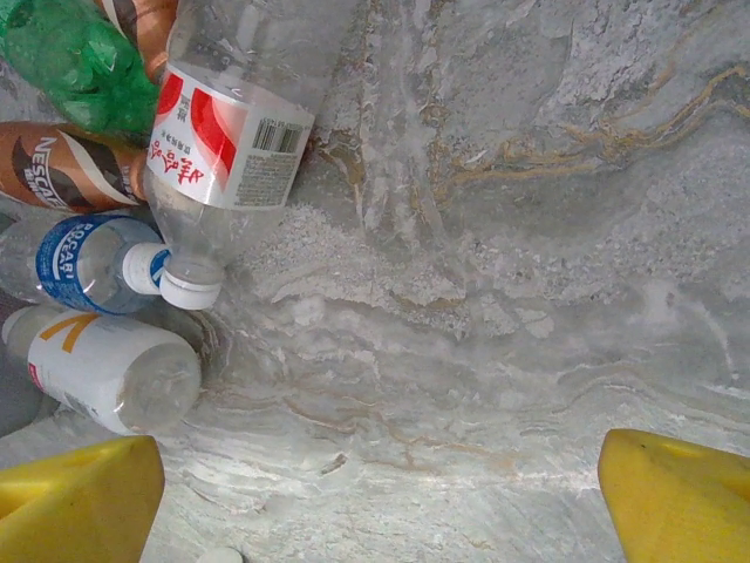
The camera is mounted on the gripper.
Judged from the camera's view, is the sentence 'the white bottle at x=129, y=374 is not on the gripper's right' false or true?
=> True.
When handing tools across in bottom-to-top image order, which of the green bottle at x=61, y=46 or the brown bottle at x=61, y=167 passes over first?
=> The brown bottle.
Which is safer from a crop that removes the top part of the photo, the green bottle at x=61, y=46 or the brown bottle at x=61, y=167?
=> The brown bottle.
